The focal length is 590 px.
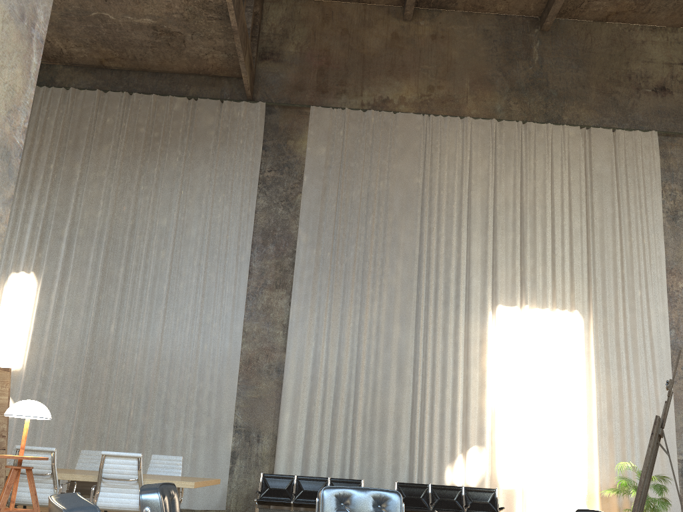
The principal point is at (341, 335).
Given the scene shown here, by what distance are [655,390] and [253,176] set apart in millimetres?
9308

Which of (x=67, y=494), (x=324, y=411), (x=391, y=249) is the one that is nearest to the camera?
(x=67, y=494)

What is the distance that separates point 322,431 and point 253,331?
246 cm

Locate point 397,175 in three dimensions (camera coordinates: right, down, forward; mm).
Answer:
(1205, -3414, 12535)

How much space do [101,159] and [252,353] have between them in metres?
5.30

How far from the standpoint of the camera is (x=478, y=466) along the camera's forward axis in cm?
1124

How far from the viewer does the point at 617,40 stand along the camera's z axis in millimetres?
13613

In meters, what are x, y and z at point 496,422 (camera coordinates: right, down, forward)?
(3.01, 1.69, 11.38)

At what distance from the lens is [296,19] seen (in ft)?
44.3

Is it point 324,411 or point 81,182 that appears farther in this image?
point 81,182

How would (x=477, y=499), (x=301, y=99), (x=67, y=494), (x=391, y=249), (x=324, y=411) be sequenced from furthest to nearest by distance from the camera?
1. (x=301, y=99)
2. (x=391, y=249)
3. (x=324, y=411)
4. (x=477, y=499)
5. (x=67, y=494)

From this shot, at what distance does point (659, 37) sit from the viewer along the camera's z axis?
13.7m

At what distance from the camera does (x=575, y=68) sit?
13.4 meters

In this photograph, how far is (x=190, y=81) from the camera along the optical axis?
1308cm

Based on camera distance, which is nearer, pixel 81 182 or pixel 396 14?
pixel 81 182

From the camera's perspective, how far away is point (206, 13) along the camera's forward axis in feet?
37.0

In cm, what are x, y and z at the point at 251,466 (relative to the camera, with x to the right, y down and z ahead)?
(-174, 253, 1129)

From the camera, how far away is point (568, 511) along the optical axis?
11.1m

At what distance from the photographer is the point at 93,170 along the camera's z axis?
12.4m

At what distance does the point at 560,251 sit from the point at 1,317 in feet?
37.5

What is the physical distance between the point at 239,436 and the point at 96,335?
3500mm

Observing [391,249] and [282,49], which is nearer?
[391,249]

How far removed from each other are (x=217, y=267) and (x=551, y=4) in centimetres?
936
